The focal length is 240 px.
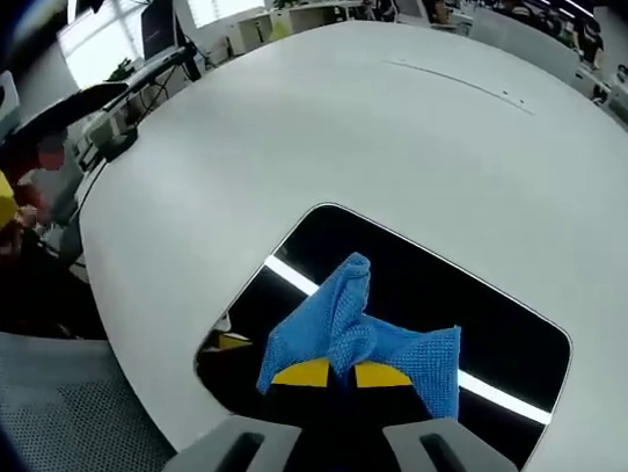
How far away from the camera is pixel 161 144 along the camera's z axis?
32.9cm

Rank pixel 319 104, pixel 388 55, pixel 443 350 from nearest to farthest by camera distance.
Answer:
pixel 443 350 → pixel 319 104 → pixel 388 55

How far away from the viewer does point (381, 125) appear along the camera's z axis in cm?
24.0

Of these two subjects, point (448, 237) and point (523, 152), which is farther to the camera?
point (523, 152)

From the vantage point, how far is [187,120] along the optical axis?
0.357m

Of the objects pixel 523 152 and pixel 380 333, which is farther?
pixel 523 152

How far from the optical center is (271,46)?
0.592 m

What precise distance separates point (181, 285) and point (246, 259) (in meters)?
0.062

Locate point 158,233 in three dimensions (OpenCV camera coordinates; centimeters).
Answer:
(-16.0, -0.4, 21.2)

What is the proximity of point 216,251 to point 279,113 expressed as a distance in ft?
0.670

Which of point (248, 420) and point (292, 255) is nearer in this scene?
point (248, 420)

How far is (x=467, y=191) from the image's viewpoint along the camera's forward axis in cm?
17.6

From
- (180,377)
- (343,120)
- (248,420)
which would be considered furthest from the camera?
(343,120)

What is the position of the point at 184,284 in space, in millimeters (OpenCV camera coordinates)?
(-104, 38, 173)

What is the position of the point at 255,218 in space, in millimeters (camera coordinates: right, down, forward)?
(-48, -14, 195)

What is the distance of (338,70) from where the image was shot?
36.0 cm

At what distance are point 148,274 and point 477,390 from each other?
0.271m

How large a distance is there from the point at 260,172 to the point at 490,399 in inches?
10.21

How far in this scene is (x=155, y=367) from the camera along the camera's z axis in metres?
0.140

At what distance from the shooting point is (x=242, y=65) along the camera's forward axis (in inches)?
19.74

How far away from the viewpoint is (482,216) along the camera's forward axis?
16.0 cm

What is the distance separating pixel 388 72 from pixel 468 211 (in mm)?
313

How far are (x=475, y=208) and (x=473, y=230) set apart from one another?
0.024 m
